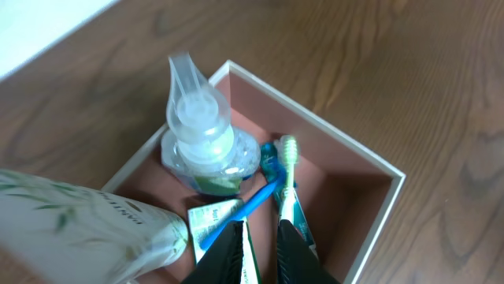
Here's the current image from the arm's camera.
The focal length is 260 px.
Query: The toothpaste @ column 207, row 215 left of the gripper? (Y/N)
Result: Y.
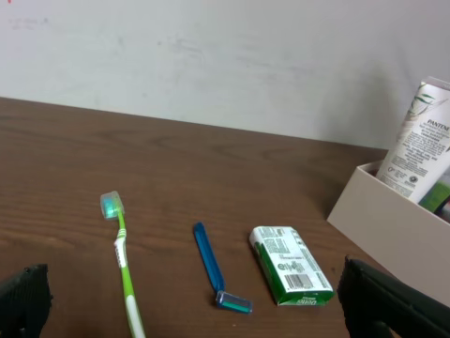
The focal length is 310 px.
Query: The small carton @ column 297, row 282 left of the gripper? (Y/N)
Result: N.
